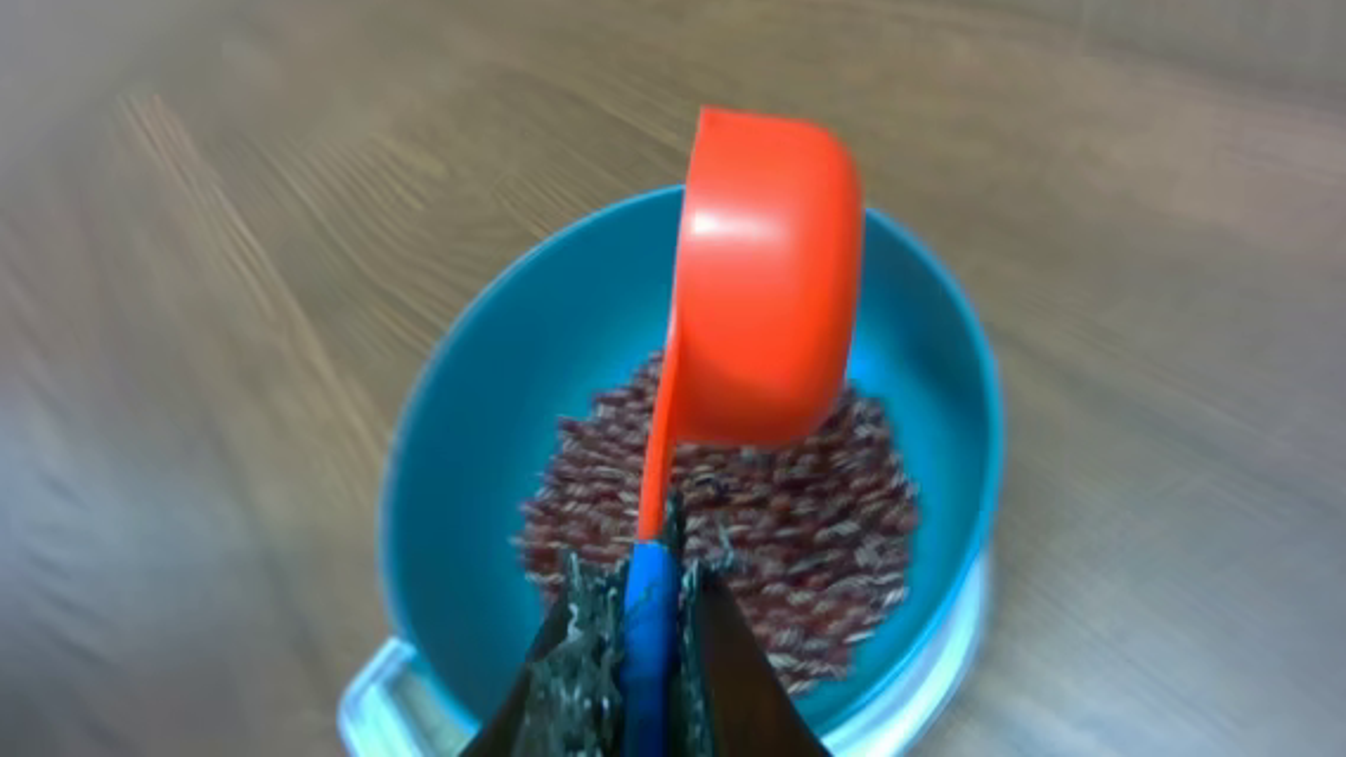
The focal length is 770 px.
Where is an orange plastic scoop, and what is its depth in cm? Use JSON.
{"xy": [767, 244], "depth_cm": 11.9}
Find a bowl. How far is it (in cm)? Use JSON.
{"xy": [559, 330], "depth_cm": 26.8}
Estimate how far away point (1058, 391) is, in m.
0.276
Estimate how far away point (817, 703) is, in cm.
19.9
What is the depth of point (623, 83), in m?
0.476
